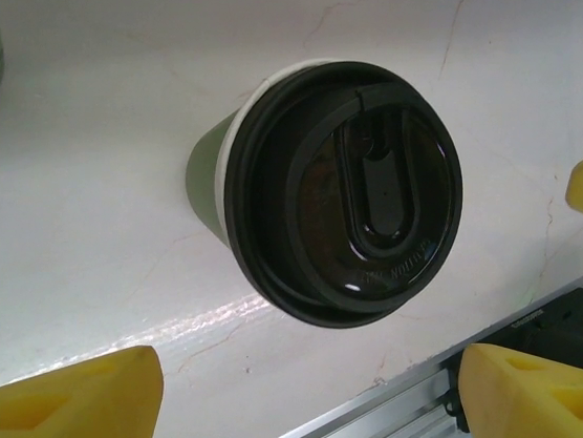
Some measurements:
Question: Q: in the gripper's frame, how should the end effector translate to align with the black lid at (343, 191), in mm? No need to be exact.
Answer: right 10mm, up 24mm

Question: how much further does the gripper need to advance to be level with the black lid at (343, 191)
(Unit: mm) No need to be exact.
Answer: ~44mm

